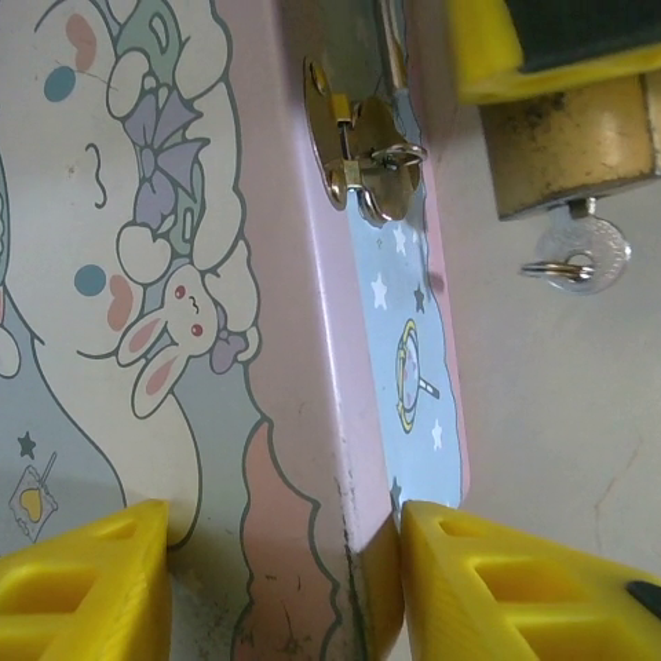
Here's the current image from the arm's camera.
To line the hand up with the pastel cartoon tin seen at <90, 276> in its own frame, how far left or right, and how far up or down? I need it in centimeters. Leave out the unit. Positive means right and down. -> [-3.4, -4.1]
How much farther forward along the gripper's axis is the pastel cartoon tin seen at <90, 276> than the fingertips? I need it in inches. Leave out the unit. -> 0.6
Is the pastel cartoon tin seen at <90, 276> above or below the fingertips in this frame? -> above
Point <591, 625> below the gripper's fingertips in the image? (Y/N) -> Y
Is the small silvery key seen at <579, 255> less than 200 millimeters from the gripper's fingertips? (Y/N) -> Y
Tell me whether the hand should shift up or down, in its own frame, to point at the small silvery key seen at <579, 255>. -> up
